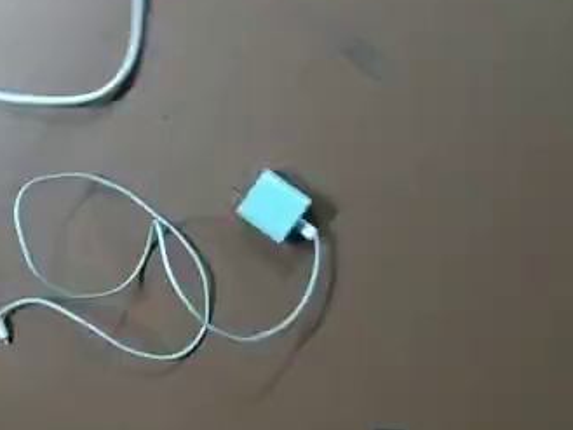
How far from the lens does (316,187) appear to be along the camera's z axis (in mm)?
538

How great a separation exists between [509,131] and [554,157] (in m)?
0.04

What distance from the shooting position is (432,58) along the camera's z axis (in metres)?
0.52

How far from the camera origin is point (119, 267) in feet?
1.82

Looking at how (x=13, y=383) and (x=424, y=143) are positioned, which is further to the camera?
(x=13, y=383)

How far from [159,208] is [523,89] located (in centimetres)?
29.5

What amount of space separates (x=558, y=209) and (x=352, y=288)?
0.16 meters

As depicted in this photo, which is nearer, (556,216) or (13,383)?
(556,216)

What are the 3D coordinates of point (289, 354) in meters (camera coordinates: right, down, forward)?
(0.002, 0.113, 0.552)

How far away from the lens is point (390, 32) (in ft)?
1.71

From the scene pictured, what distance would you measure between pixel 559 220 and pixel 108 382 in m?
0.38

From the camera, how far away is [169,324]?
0.56 metres

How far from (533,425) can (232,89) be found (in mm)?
352

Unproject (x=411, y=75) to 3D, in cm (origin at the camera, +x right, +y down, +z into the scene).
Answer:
(9.5, -10.7, 52.4)

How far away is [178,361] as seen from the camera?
1.833 ft

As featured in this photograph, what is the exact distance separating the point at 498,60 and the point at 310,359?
0.895 ft

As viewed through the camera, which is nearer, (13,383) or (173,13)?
(173,13)

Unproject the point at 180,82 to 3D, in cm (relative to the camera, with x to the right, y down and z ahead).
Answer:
(-8.6, -10.7, 53.6)

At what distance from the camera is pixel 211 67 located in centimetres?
53.3

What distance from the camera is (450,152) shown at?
0.53 metres

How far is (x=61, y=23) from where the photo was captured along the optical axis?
0.54m
